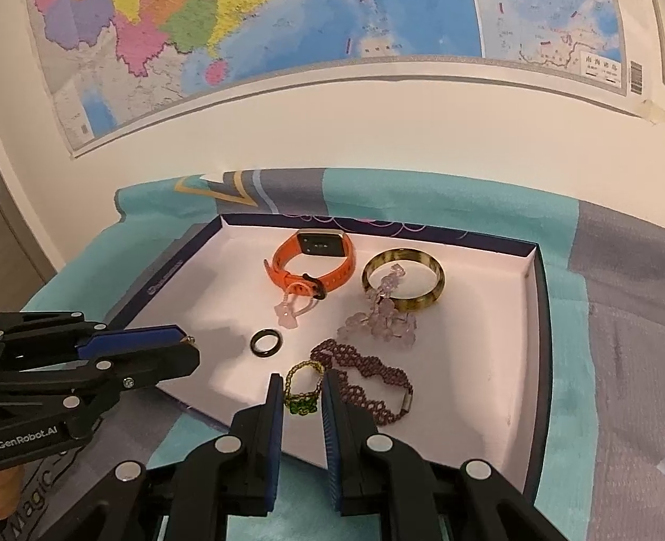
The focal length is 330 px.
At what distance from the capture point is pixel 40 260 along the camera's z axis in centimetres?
96.5

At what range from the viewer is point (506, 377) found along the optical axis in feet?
0.54

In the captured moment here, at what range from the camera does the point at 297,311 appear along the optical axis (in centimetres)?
23.2

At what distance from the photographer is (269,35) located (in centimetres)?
25.8

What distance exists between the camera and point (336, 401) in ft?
0.32

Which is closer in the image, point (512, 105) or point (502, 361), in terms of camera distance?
point (502, 361)

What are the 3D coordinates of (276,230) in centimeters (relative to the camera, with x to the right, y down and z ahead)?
(-5.3, -3.9, 30.2)

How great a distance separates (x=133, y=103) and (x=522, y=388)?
566mm

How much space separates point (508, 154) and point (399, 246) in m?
0.14

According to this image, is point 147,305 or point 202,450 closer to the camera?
point 202,450

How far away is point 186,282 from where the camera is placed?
277 millimetres

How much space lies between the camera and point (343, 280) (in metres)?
0.24

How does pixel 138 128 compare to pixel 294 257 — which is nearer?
pixel 294 257

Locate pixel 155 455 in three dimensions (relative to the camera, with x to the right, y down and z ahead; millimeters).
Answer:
(-109, 114, 156)

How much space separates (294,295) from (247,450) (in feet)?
0.57

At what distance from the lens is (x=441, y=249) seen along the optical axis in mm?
242

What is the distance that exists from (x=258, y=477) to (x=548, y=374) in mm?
145
